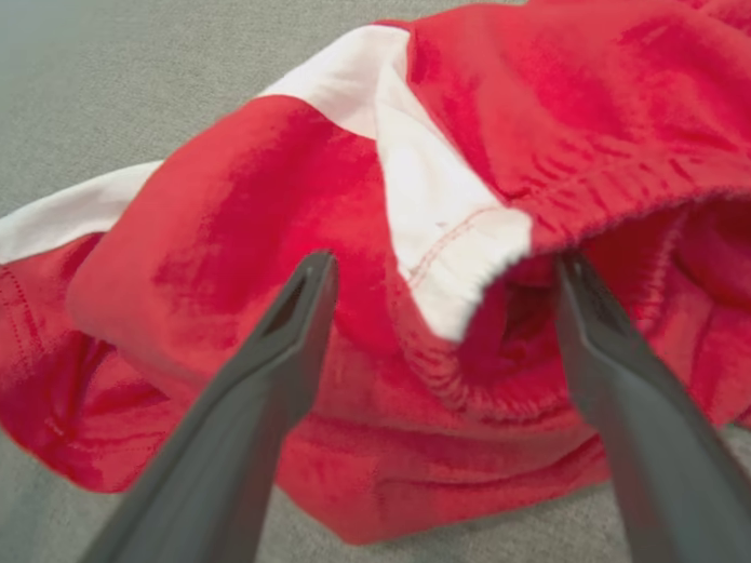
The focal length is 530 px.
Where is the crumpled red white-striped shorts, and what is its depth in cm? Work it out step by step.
Location: (251, 225)
Edges: (515, 4), (565, 493)
Span in pixels = sqrt((565 - 515)**2 + (493 - 4)**2) = 492 px
Real span ~ 12.1 cm
Depth = focal length * real span / span in pixels = 530 * 12.1 / 492 = 13.0 cm
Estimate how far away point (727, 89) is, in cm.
10.9
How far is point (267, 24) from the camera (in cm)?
29.2
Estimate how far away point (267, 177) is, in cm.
14.2
